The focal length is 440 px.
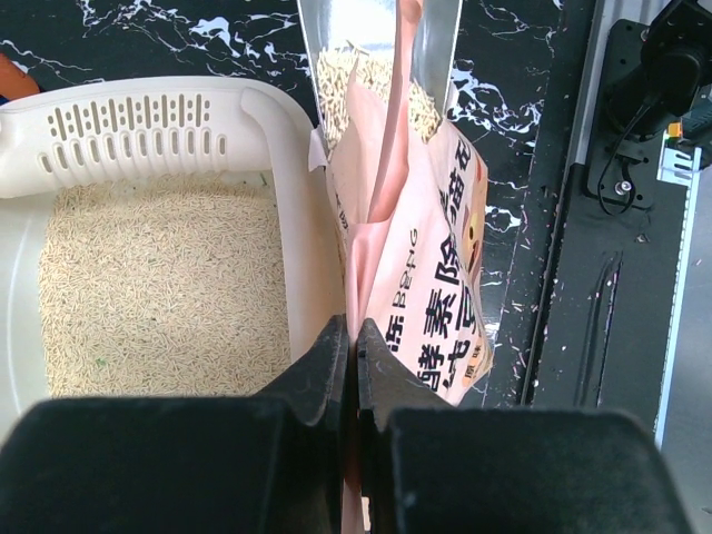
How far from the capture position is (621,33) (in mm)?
451

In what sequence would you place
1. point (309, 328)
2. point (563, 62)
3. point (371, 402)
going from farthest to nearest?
point (563, 62) > point (309, 328) > point (371, 402)

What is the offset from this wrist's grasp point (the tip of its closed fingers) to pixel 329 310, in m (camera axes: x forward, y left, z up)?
(0.141, 0.017, -0.007)

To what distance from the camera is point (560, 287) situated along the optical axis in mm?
418

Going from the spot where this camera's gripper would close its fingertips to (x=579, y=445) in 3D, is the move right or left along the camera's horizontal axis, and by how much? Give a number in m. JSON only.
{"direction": "right", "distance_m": 0.018}

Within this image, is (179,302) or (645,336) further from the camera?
(645,336)

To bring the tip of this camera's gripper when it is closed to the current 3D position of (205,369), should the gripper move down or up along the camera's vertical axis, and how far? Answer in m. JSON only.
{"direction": "down", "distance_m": 0.067}

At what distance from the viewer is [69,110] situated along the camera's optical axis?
32.5cm

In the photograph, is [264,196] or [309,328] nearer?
[309,328]

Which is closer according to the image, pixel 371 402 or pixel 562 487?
pixel 562 487

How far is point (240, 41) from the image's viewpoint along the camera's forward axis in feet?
1.439

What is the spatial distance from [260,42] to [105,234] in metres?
0.243

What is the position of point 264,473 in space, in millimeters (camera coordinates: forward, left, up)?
(36, 8, -17)

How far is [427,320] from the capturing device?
203 mm

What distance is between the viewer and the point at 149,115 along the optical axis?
13.14 inches

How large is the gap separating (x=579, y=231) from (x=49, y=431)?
465mm

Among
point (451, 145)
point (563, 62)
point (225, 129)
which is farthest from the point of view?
point (563, 62)

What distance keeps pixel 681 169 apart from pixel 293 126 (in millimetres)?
399

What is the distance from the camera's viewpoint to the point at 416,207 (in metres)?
0.184

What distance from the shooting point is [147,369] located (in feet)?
1.216

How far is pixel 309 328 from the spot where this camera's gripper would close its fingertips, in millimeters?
112

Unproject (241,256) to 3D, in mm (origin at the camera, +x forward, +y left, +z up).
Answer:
(394, 105, 13)

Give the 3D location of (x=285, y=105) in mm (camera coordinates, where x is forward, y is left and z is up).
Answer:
(339, 57, 130)

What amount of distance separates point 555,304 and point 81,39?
0.537m

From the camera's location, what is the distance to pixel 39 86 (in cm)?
42.0

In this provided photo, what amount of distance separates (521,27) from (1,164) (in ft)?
1.617

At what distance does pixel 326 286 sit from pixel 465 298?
0.106 m
